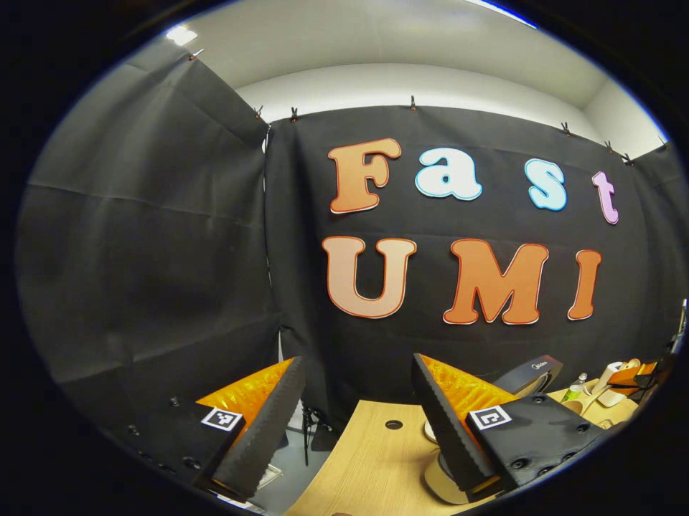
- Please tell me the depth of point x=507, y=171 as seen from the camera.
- 645 millimeters
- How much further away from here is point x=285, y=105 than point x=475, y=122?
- 267 millimeters
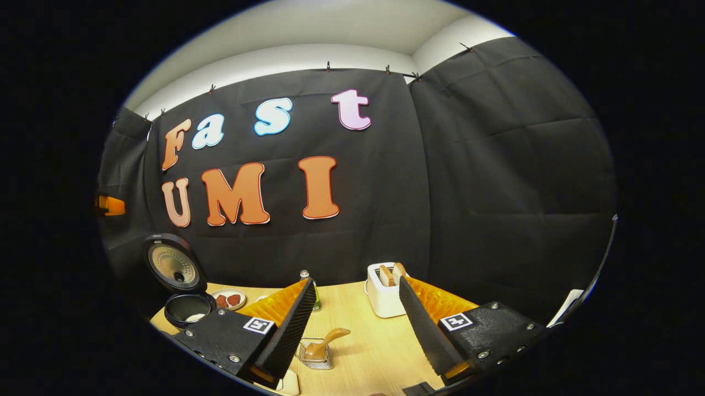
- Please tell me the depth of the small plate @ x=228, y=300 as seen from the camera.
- 531 millimeters
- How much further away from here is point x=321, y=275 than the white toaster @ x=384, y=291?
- 342 millimeters
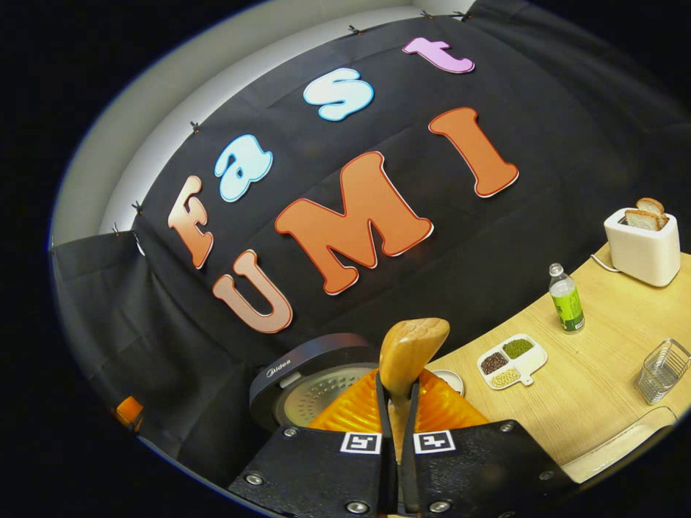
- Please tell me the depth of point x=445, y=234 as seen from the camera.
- 587 millimeters
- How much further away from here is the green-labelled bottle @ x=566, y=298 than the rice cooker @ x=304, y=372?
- 93 millimeters
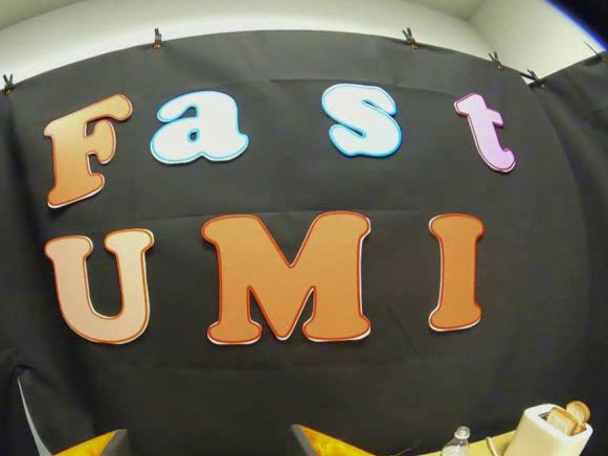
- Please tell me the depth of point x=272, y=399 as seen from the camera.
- 694 millimeters
